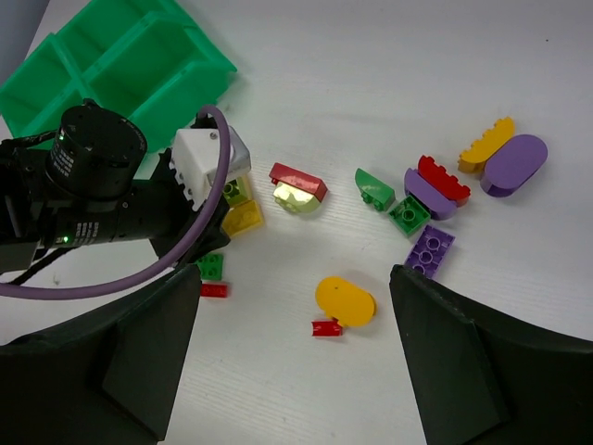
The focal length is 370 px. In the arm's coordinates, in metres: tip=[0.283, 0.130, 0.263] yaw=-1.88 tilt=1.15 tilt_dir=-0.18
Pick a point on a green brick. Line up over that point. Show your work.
Green brick: at (409, 215)
Going straight down, the gripper lands at: (364, 301)
Offset right in the image ≈ 0.050 m
Offset up in the image ≈ 0.090 m
Image right, in the arm's axes = (cos(yaw), sin(yaw)) = (cos(-1.88), sin(-1.88)) = (-0.304, -0.953)
Image up, in the arm's axes = (-sin(yaw), cos(yaw)) = (0.953, -0.304)
Move = offset right * image right + offset up * image up = 0.050 * (-0.304, -0.953) + 0.090 * (0.953, -0.304) = (0.071, -0.075) m
New position = tip + move = (0.283, 0.130) + (0.071, -0.075) = (0.354, 0.055) m
Distance to move = sqrt(0.071^2 + (-0.075)^2) = 0.103 m
Lined up already (within 0.02 m)? 0.103 >= 0.02, so no
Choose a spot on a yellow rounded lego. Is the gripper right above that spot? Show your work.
Yellow rounded lego: at (345, 301)
Going straight down, the gripper lands at: (364, 301)
Offset right in the image ≈ -0.020 m
Offset up in the image ≈ 0.001 m
Image right, in the arm's axes = (cos(yaw), sin(yaw)) = (cos(-1.88), sin(-1.88)) = (-0.304, -0.953)
Image up, in the arm's axes = (-sin(yaw), cos(yaw)) = (0.953, -0.304)
Move = offset right * image right + offset up * image up = -0.020 * (-0.304, -0.953) + 0.001 * (0.953, -0.304) = (0.007, 0.019) m
New position = tip + move = (0.283, 0.130) + (0.007, 0.019) = (0.290, 0.149) m
Distance to move = sqrt(0.007^2 + 0.019^2) = 0.02025 m
Lined up (within 0.02 m)? 0.02025 >= 0.02, so no
